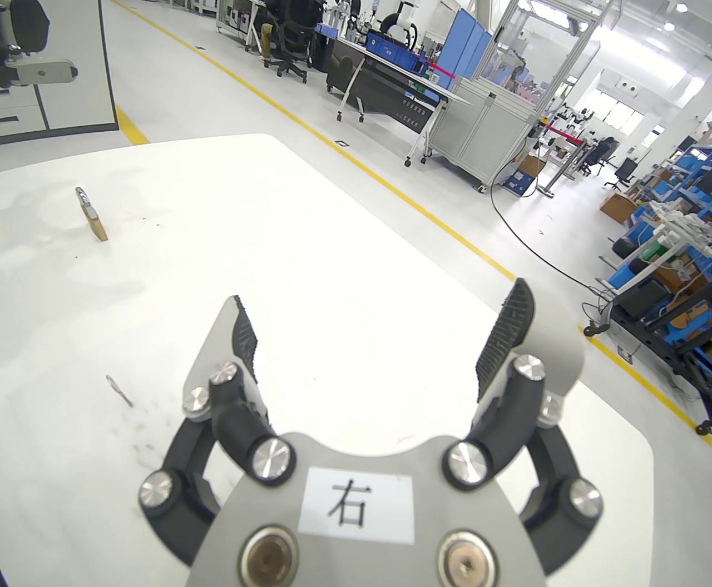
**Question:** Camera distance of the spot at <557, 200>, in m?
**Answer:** 3.730 meters.

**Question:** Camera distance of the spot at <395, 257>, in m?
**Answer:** 0.484 meters.

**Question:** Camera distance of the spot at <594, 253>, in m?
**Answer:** 2.904 meters.

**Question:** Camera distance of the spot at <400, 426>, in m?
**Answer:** 0.291 meters.

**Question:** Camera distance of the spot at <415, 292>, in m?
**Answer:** 0.442 meters.

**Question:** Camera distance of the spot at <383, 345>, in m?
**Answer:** 0.356 meters.

